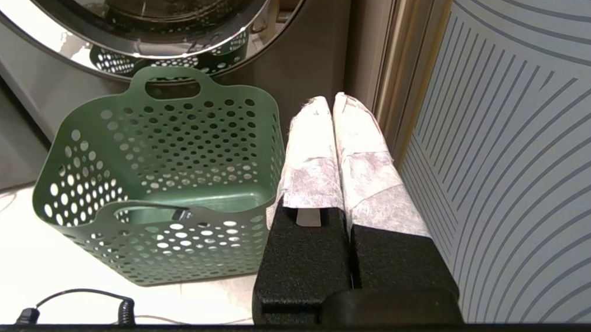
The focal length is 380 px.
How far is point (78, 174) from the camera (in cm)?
67.2
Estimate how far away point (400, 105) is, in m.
0.447
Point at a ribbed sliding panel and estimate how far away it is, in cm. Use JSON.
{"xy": [556, 116], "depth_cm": 24.4}
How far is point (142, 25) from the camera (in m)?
0.648
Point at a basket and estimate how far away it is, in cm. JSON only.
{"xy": [170, 144], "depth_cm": 78.8}
